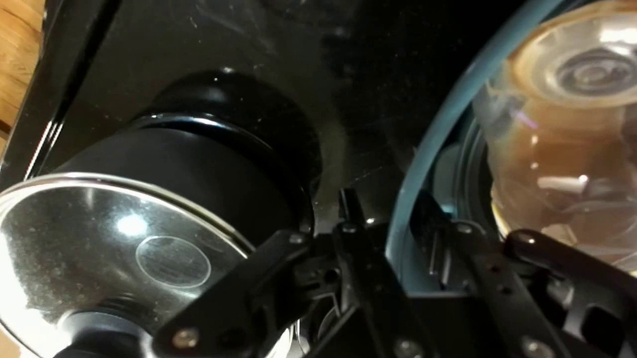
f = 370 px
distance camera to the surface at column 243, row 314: 3.5 in
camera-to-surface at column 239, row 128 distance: 10.2 in
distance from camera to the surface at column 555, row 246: 4.6 in
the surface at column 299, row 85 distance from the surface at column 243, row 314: 7.1 in
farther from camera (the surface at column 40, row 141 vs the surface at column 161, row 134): the surface at column 40, row 141
